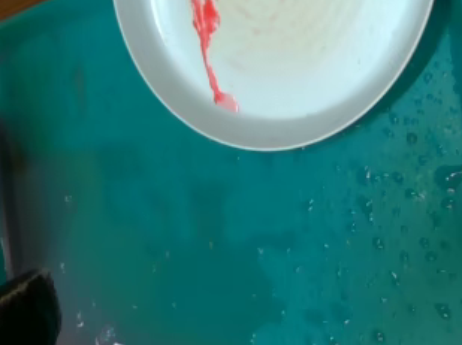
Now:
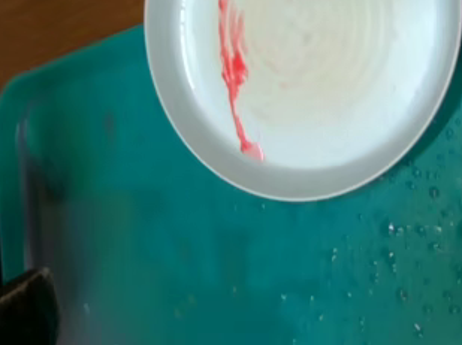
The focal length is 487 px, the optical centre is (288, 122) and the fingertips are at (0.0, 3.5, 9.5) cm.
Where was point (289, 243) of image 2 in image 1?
[265, 195]
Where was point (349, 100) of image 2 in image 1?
[324, 46]
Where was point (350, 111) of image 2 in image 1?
[326, 57]
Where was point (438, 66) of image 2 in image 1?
[416, 7]
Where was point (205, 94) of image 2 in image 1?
[176, 44]
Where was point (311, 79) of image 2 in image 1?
[285, 25]
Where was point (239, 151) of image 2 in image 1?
[213, 103]
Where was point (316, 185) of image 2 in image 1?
[292, 135]
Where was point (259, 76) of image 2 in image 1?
[231, 23]
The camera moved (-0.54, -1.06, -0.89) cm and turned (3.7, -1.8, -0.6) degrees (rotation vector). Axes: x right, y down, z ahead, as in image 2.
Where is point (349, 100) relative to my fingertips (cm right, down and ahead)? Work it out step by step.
Match in image 1: (324, 46)
Lens distortion: small
Corrected for the turn = (324, 46) rotated by (-3.7, 1.8, 0.6) degrees = (340, 78)
Disparity in y = 78 - 100 = -22 px
Pixels from centre = 78 - 122 = -44 px
Depth = (focal length × move down - pixels from centre × move ahead) / disparity = (487 × (-1.06) - (-44) × (-0.89)) / (-22) = (-516.22 - 39.16) / (-22) = -555.38 / (-22) = 25.2 cm
Right of the camera = (x - centre x) × depth / focal length = (349 - 288) × 25.2 / 487 = 3.2 cm
Down from the camera = (y - centre y) × depth / focal length = (100 - 122) × 25.2 / 487 = -1.1 cm
From the fingertips = (right, down, depth) - fingertips = (3.2, -1.1, 25.2) - (0.0, 3.5, 9.5) = (3.2, -4.6, 15.7) cm
Between the fingers? no
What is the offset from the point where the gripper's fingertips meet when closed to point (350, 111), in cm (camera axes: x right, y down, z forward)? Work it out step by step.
Match in image 1: (326, 57)
Lens distortion: small
Corrected for the turn = (326, 57) rotated by (-3.7, 1.8, 0.6) degrees = (342, 89)
Disparity in y = 89 - 111 = -22 px
Pixels from centre = 89 - 122 = -33 px
Depth = (focal length × move down - pixels from centre × move ahead) / disparity = (487 × (-1.06) - (-33) × (-0.89)) / (-22) = (-516.22 - 29.37) / (-22) = -545.59 / (-22) = 24.8 cm
Right of the camera = (x - centre x) × depth / focal length = (350 - 288) × 24.8 / 487 = 3.2 cm
Down from the camera = (y - centre y) × depth / focal length = (111 - 122) × 24.8 / 487 = -0.6 cm
From the fingertips = (right, down, depth) - fingertips = (3.2, -0.6, 24.8) - (0.0, 3.5, 9.5) = (3.2, -4.1, 15.3) cm
Between the fingers? no
